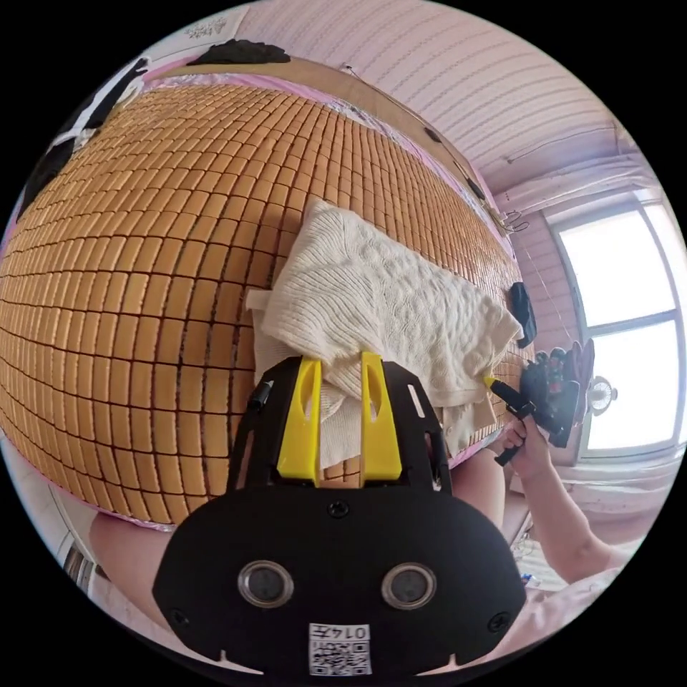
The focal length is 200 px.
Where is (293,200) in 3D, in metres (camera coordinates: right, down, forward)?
(-0.074, -0.213, 0.234)

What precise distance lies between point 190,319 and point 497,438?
2.848 ft

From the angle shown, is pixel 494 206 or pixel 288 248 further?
pixel 494 206

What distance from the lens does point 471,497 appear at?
1.286 feet

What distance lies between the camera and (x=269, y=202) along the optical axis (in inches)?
8.56

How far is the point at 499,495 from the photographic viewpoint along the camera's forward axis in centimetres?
36.4

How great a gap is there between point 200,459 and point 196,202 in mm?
295

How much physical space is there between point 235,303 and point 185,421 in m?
0.128

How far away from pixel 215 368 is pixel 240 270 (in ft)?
0.352

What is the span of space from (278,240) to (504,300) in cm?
90.1

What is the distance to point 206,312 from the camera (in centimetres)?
17.2

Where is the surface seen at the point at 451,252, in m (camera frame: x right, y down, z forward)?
(0.287, -0.262, 0.460)

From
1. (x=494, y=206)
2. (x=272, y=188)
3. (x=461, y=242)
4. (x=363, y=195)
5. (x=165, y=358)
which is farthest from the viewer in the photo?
(x=494, y=206)

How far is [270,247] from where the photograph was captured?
21.4 centimetres

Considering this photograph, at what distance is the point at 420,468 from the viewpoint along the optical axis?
0.200ft

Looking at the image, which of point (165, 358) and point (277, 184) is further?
point (277, 184)

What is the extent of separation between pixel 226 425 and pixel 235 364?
0.061 meters

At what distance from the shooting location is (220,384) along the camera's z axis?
17.2cm

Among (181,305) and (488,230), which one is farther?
(488,230)

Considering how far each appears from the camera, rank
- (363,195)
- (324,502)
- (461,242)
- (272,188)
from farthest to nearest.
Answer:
(461,242) > (363,195) > (272,188) > (324,502)

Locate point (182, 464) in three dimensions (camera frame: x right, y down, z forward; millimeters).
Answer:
(-159, 111, 139)

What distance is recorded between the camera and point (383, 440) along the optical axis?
0.072 metres

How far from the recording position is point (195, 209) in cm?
16.8
